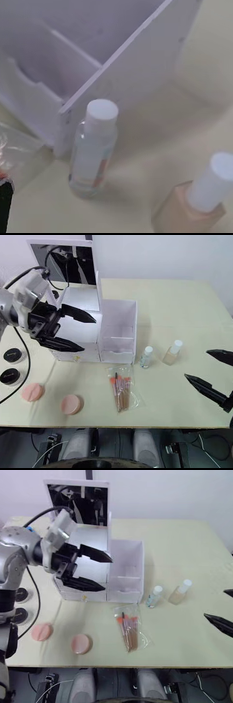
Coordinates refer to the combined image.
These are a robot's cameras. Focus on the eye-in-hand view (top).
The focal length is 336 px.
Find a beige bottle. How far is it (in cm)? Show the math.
Pixel: (198, 202)
Opposite edges: (183, 183), (216, 222)
Size in pixels = √((216 - 183)² + (222 - 183)²) = 51 px
Real size ≈ 3.7 cm
Distance from the camera = focal length · real size / size in pixels = 336 · 3.7 / 51 = 24.4 cm
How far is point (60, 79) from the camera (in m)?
0.355
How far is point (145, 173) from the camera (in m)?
0.341
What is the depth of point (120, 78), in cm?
31.5
